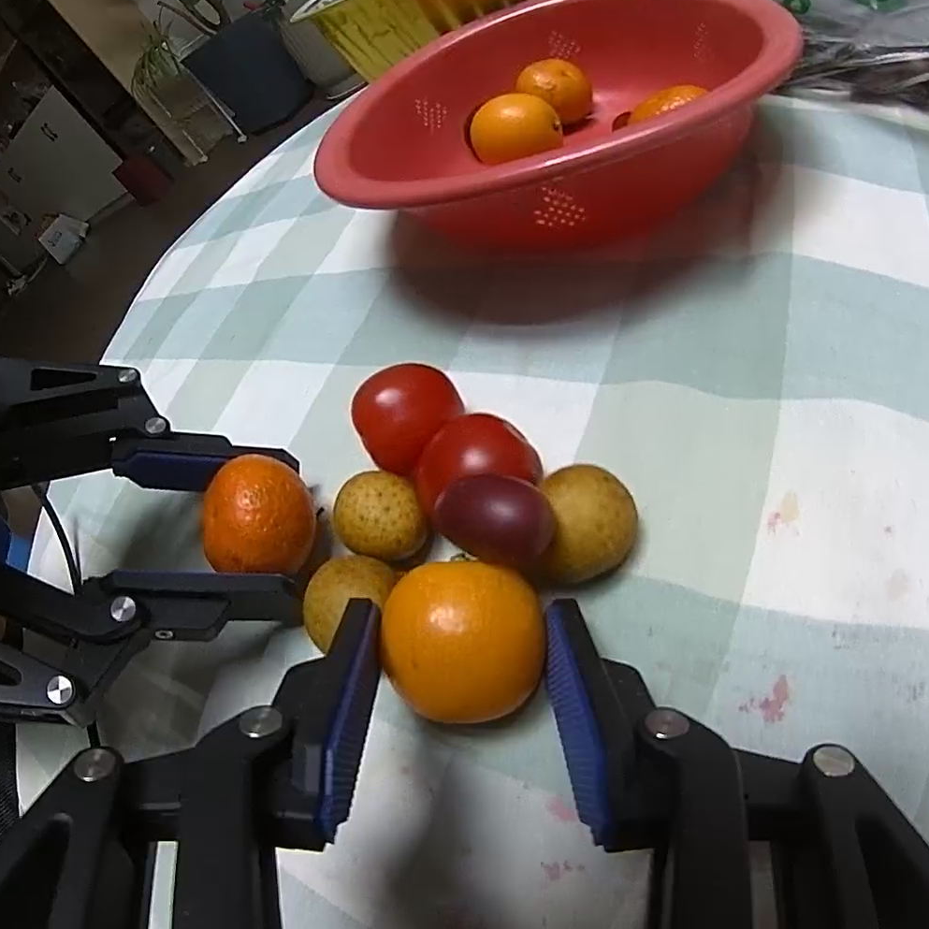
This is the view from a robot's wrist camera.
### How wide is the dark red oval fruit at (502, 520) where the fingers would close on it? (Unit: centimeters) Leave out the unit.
2.5

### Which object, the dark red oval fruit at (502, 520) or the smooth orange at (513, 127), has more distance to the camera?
smooth orange

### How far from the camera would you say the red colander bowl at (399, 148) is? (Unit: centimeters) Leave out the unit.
22.8

